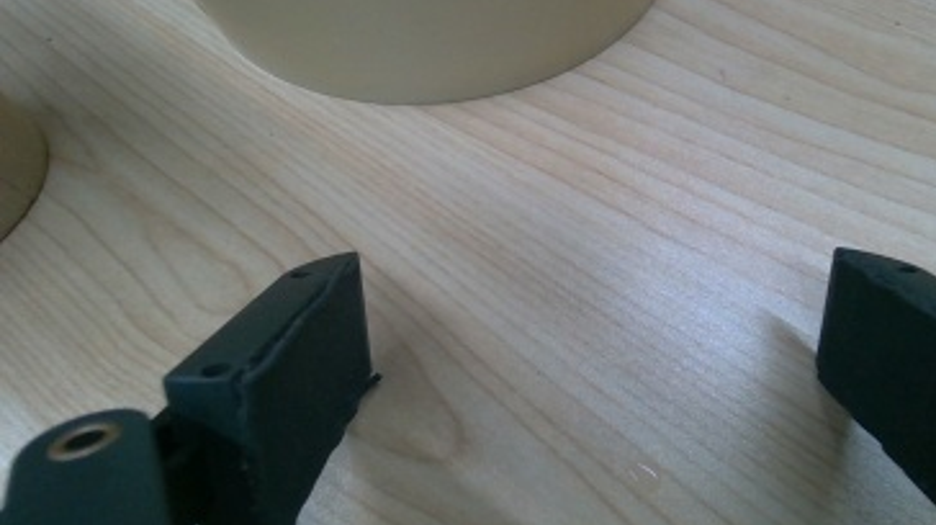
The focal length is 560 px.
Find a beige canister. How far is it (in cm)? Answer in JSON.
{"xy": [379, 14], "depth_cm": 10.7}
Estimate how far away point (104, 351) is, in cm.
10.3
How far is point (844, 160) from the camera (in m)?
0.12
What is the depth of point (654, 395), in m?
0.10
